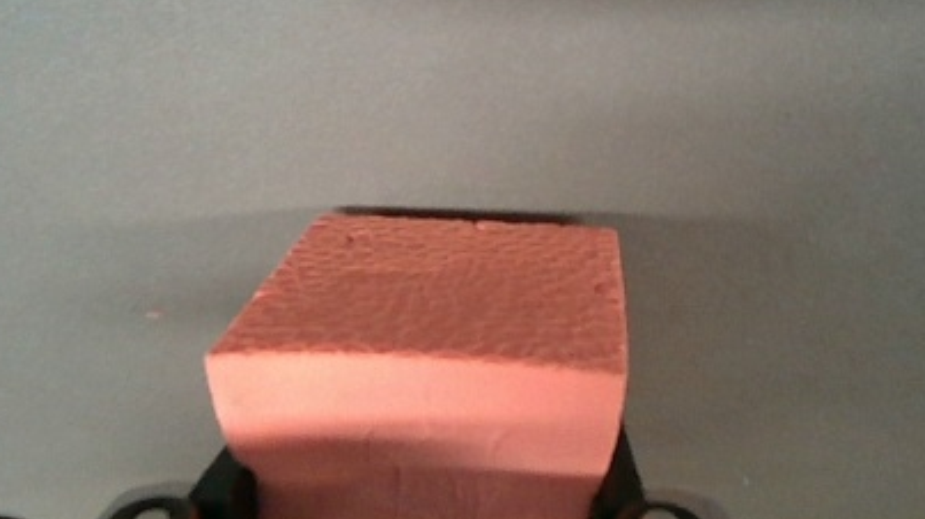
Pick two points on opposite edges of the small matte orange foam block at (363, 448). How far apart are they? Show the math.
Real span: about 5.5 cm
Edge pixels: (230, 448), (611, 448)
Span in the image = 611 - 230 = 381 px
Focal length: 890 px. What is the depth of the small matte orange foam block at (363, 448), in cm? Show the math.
Depth = focal length * real span / span in the image = 890 * 5.5 / 381 = 12.8 cm
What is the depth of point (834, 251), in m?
0.183
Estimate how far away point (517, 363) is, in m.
0.121
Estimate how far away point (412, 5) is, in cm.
17.3
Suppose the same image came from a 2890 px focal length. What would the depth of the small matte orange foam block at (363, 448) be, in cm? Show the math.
Depth = focal length * real span / span in the image = 2890 * 5.5 / 381 = 41.7 cm
